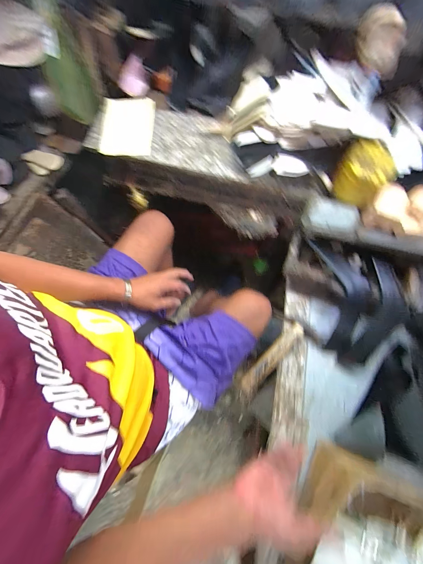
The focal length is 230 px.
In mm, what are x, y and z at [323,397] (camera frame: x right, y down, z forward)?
(276, 283, 563)

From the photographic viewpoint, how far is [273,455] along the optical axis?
1.369ft

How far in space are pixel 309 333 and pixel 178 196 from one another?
0.51 m

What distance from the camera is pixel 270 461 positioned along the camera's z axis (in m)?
0.41

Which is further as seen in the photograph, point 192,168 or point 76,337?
point 192,168

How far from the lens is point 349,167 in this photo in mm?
449

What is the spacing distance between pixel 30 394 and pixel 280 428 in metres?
0.51

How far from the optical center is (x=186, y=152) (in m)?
0.55

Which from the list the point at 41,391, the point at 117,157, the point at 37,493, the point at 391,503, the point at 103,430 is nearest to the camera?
the point at 37,493

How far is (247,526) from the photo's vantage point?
1.023 ft

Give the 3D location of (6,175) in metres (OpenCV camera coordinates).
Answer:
(-0.564, -0.293, 0.632)

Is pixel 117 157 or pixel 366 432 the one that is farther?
pixel 117 157

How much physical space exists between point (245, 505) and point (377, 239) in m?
0.54

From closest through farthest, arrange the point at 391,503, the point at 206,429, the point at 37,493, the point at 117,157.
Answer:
the point at 37,493 → the point at 391,503 → the point at 117,157 → the point at 206,429

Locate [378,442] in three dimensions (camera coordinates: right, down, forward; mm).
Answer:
(341, 327, 467)

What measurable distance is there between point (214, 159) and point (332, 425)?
26.59 inches

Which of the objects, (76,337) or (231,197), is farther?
(231,197)

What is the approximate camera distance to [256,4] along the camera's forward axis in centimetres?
54.8

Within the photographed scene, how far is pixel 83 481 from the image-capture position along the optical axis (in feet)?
0.70

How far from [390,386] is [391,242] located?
338 millimetres

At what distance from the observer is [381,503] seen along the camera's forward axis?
16.78 inches

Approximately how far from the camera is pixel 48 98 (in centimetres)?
68.8

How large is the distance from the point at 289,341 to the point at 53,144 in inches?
35.67
